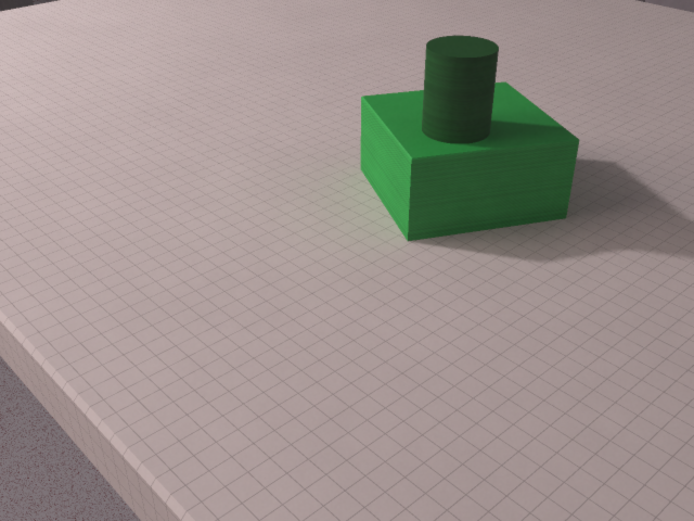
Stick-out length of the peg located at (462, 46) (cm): 3.7
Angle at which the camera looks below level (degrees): 33
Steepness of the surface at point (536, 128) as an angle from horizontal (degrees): 0
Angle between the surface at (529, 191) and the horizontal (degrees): 90
